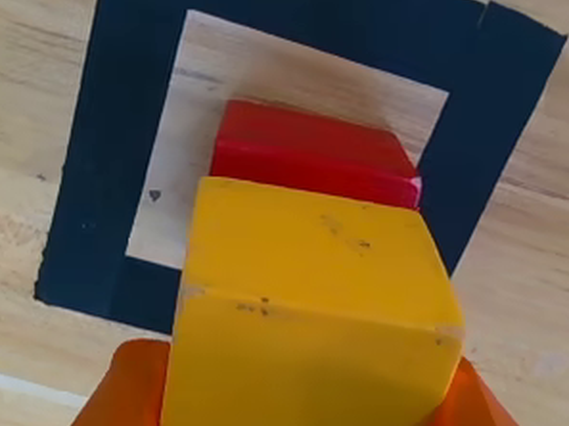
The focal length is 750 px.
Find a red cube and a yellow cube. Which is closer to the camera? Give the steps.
Red cube: at (313, 150), depth ~ 14.7 cm
Yellow cube: at (309, 344), depth ~ 10.7 cm
Comparison: 10.7 < 14.7
Closer to the camera: yellow cube
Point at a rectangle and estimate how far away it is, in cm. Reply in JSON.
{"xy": [142, 70], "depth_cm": 17.3}
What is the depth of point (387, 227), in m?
0.129
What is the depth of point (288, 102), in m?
0.175
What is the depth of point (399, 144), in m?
0.167
